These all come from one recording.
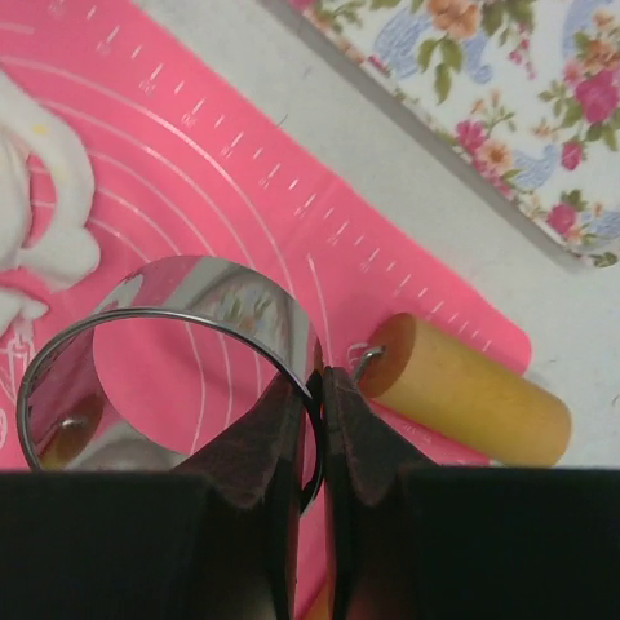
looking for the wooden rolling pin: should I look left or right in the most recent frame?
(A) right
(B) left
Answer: (A) right
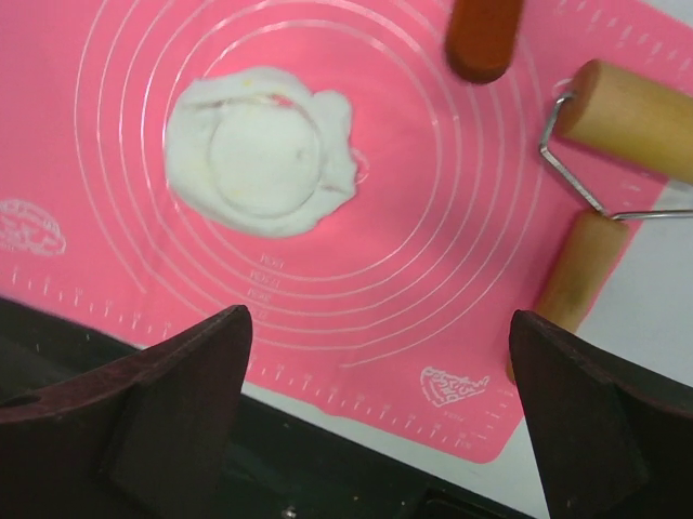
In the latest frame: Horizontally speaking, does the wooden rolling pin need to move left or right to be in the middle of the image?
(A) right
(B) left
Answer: (B) left
